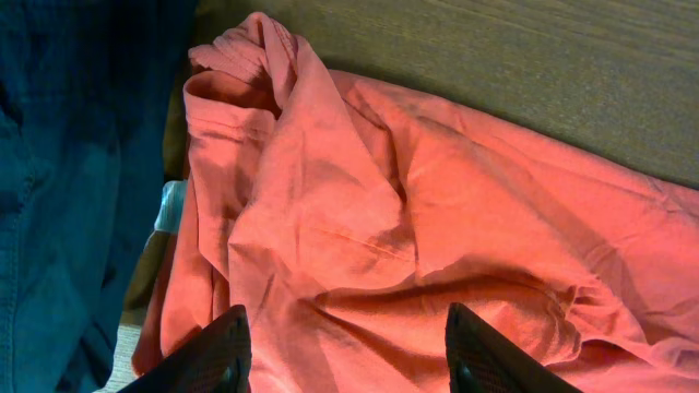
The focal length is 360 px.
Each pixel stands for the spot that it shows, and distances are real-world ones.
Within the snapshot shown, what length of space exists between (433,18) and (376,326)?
0.196 meters

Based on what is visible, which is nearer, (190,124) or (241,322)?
(241,322)

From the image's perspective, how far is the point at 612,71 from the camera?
9.06 inches

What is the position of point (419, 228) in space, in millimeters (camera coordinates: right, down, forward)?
(43, 20, 220)

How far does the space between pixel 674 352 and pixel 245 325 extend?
298 millimetres

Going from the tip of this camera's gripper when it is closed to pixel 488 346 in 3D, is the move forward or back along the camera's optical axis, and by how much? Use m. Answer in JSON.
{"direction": "back", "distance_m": 0.026}

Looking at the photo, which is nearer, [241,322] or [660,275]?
[241,322]

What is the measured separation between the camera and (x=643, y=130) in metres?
0.234

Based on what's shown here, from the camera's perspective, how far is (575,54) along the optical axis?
228mm

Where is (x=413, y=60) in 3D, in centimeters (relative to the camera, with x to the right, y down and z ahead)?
(4.0, -8.6, 22.2)

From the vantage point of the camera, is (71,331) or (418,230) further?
(418,230)

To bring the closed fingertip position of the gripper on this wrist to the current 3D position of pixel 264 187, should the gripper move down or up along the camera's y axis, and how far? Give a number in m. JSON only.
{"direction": "up", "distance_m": 0.039}

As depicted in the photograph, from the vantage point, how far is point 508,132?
225mm

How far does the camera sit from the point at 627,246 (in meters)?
0.242

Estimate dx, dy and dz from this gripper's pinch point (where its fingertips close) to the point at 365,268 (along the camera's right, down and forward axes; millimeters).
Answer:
(10, 10, 124)

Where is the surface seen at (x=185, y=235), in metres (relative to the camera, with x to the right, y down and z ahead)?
(-0.099, 0.023, 0.212)

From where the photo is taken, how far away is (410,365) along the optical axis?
224 mm

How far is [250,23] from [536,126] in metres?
0.189

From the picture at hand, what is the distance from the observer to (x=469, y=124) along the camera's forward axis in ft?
0.725

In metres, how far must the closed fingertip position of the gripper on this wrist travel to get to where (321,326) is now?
0.135

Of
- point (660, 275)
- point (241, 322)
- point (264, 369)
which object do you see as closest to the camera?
point (241, 322)

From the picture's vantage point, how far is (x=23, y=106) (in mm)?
139

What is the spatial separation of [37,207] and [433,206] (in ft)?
0.652

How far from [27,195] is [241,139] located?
0.099 m

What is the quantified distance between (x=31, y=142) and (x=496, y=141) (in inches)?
9.42

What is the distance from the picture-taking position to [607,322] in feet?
0.769

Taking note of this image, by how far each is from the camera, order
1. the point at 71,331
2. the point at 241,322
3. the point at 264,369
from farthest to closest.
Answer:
1. the point at 264,369
2. the point at 71,331
3. the point at 241,322
